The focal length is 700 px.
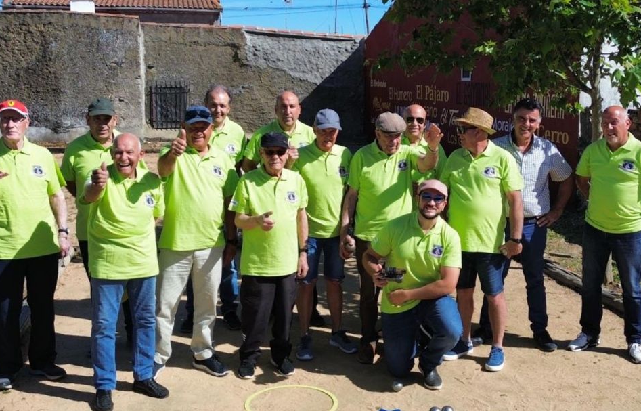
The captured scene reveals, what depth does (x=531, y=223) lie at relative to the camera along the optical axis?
5479 millimetres

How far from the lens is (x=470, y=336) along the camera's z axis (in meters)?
5.66

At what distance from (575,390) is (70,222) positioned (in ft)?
24.2

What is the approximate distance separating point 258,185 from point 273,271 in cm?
61

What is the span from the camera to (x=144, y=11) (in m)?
29.1

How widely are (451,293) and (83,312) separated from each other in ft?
11.6

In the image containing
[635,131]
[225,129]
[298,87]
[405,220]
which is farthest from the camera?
[298,87]

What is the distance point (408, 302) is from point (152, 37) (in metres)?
12.7

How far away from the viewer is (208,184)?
4882 millimetres

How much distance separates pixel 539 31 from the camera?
535 cm

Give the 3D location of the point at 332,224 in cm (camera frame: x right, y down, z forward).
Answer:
(9, 14, 534)

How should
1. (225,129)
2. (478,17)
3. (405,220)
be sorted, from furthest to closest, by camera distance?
1. (478,17)
2. (225,129)
3. (405,220)

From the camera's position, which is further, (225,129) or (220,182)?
(225,129)

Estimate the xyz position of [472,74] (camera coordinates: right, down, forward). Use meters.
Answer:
(2.49, -2.15, 11.47)

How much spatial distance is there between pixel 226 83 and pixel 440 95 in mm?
5757

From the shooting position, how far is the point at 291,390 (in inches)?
193

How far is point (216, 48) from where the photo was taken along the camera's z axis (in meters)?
16.1

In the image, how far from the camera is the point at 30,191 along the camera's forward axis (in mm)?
4776

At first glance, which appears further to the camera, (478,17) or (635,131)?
(635,131)

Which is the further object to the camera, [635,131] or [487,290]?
[635,131]

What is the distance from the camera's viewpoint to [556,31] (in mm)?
5257

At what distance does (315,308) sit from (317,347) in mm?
490

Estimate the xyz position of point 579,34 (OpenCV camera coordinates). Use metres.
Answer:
(1.95, -1.29, 5.27)
